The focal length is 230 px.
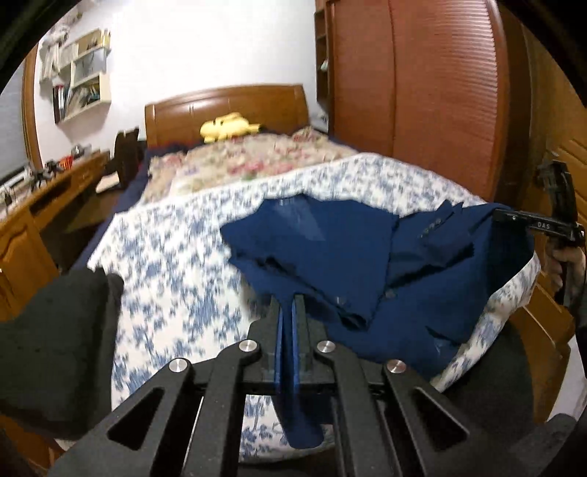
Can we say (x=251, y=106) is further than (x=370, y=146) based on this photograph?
Yes

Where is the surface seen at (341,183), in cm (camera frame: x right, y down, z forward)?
(20.7, -24.4, 82.7)

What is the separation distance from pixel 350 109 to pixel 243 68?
1.03 meters

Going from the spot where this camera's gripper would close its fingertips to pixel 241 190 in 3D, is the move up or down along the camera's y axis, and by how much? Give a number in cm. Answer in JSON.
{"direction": "up", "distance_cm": 24.7}

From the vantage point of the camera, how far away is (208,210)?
696 millimetres

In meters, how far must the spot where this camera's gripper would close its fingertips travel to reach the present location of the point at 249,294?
0.28

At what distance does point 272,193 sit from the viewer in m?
0.79

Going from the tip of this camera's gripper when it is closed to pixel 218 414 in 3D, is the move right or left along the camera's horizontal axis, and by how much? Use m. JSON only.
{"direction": "left", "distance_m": 0.018}

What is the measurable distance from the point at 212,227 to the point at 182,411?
592 mm

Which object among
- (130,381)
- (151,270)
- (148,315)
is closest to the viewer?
(130,381)

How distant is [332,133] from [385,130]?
634mm

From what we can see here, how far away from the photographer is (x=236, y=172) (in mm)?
1028

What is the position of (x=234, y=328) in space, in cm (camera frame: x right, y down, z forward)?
(-8.5, 12.9, 33.8)

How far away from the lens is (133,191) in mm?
927

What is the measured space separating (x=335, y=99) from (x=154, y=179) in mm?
1490

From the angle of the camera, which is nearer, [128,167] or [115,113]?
[128,167]

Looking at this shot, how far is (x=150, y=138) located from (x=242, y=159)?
971 mm

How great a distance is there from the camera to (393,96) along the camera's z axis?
3.321 feet

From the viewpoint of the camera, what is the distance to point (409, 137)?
3.378ft

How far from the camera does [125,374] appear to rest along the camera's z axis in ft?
0.79

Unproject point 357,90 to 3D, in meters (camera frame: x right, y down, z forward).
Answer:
(0.496, -1.119, 1.277)

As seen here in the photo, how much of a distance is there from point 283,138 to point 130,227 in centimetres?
129.8

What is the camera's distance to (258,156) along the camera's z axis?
128.5cm

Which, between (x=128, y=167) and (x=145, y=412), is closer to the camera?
(x=145, y=412)

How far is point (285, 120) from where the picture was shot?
1828 millimetres

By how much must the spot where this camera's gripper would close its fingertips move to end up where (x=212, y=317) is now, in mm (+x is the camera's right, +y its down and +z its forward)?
(-127, 85, 227)

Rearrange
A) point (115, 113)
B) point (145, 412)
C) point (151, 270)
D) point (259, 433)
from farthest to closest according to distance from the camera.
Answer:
point (115, 113) > point (151, 270) > point (259, 433) > point (145, 412)
